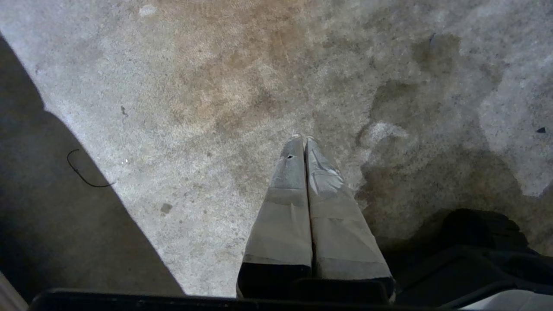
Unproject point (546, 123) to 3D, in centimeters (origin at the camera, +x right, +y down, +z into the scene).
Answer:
(44.8, -5.8, 46.1)

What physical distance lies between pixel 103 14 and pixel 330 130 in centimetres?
41.5

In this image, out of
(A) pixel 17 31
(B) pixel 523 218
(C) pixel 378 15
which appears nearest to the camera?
(C) pixel 378 15

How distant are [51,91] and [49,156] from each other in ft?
0.39

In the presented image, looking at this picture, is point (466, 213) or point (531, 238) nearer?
point (466, 213)

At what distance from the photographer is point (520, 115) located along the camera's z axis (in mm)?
459

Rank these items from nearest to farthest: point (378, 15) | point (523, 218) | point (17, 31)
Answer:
point (378, 15) < point (17, 31) < point (523, 218)

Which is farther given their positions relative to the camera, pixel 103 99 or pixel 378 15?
pixel 103 99

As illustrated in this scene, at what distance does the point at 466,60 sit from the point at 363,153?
0.712ft

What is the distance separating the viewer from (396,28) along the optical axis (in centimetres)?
43.5

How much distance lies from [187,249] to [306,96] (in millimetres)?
366

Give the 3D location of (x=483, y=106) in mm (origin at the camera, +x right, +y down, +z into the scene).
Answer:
(342, -86, 458)

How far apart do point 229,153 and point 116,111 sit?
0.21 meters

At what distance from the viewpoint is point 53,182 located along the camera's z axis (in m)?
0.52

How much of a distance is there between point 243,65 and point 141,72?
0.17 meters

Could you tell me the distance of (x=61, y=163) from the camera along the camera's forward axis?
512mm

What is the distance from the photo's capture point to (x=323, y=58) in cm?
44.9

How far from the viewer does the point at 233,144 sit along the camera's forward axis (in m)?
0.49

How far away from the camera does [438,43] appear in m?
0.44

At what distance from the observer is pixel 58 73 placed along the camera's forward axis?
0.47 meters

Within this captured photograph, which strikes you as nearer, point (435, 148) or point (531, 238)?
point (435, 148)

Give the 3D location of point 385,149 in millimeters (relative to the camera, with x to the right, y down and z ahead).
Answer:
(188, -17, 481)

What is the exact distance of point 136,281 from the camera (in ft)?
1.85
